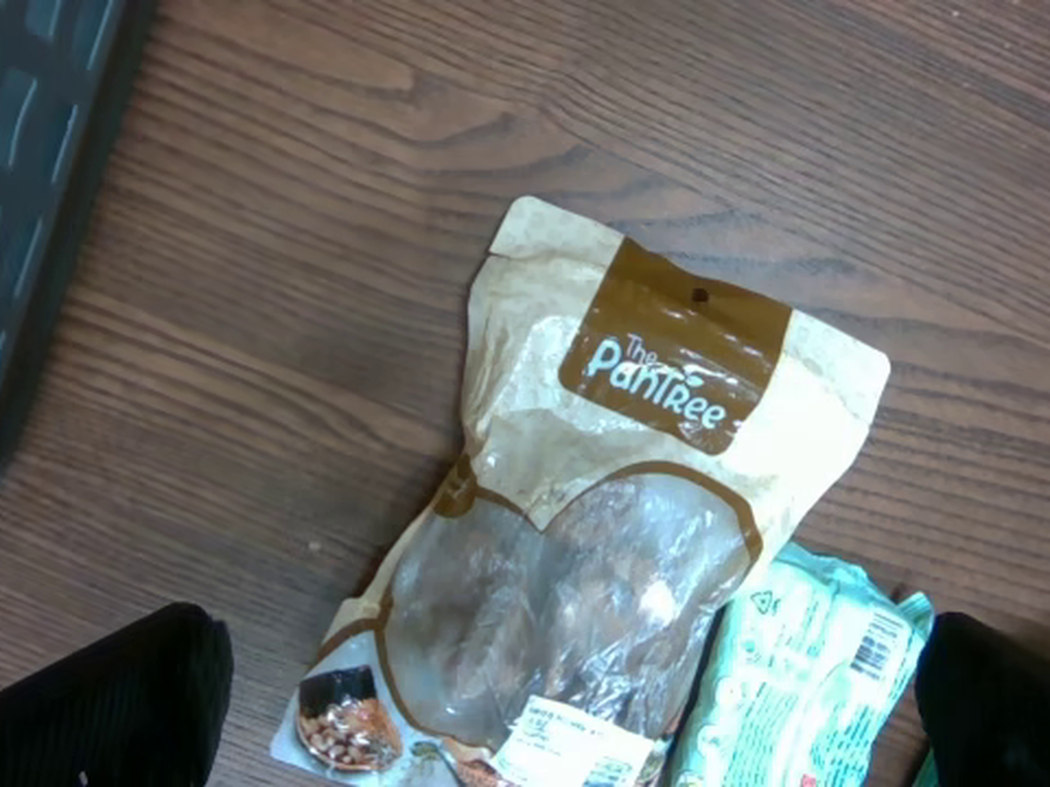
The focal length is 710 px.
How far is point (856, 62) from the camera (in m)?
0.279
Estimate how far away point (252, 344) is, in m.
0.268
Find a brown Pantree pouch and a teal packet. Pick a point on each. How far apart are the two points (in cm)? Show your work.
Brown Pantree pouch: pixel (607, 545), depth ≈ 24.7 cm
Teal packet: pixel (803, 678), depth ≈ 26.9 cm
Difference in the image plane ≈ 9.5 cm
Depth difference = 26.9 − 24.7 = 2.2 cm
Straight-line distance = √(difference in the image plane² + depth difference²) = √(9.5² + 2.2²) = 9.8 cm
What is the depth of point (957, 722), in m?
0.086
